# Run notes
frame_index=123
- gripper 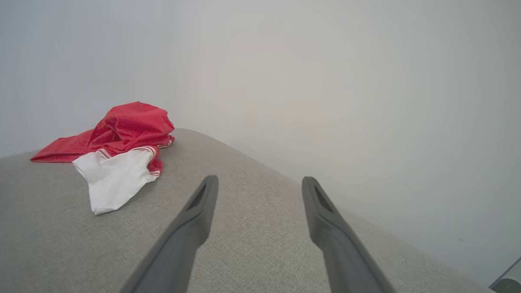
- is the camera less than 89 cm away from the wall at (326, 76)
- Yes
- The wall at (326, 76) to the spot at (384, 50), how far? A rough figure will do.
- As the crow flies, the wall at (326, 76) to the spot at (384, 50) is 13 cm.
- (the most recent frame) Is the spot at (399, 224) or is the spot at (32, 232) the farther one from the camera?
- As for the spot at (399, 224) and the spot at (32, 232), the farther away is the spot at (399, 224).
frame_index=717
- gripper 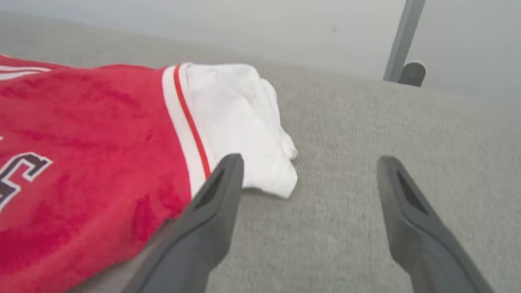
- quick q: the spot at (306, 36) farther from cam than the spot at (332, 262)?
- Yes
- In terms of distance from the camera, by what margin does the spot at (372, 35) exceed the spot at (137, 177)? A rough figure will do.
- The depth of the spot at (372, 35) exceeds that of the spot at (137, 177) by 34 cm.
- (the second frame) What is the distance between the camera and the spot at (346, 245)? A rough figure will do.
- The camera is separated from the spot at (346, 245) by 20 cm.
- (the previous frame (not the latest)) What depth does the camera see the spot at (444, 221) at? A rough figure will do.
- From where the picture was taken, the spot at (444, 221) is about 48 cm away.
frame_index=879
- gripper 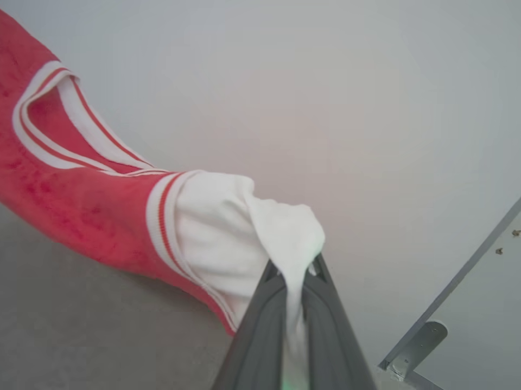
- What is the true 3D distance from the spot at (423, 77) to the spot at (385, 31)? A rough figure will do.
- The straight-line distance between the spot at (423, 77) and the spot at (385, 31) is 7 cm.
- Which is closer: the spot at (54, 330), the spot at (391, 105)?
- The nearer to the camera, of the spot at (54, 330) and the spot at (391, 105), is the spot at (54, 330).
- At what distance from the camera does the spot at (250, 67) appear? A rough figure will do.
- Looking through the camera, the spot at (250, 67) is about 37 cm away.
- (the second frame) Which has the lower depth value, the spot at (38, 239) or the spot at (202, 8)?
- Comparing the spot at (38, 239) with the spot at (202, 8), the nearer to the camera is the spot at (38, 239).
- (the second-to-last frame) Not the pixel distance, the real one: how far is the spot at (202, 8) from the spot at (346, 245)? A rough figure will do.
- The direct distance between the spot at (202, 8) and the spot at (346, 245) works out to 49 cm.
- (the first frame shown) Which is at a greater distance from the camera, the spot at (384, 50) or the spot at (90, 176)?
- Looking at the spot at (384, 50) and the spot at (90, 176), the one further back is the spot at (384, 50).
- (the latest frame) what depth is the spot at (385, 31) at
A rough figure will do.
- The z-distance from the camera to the spot at (385, 31) is 28 cm.
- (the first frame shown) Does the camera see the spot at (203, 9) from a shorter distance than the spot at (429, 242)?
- No
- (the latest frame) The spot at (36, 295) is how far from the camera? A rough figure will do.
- The distance between the lens and the spot at (36, 295) is 26 cm.
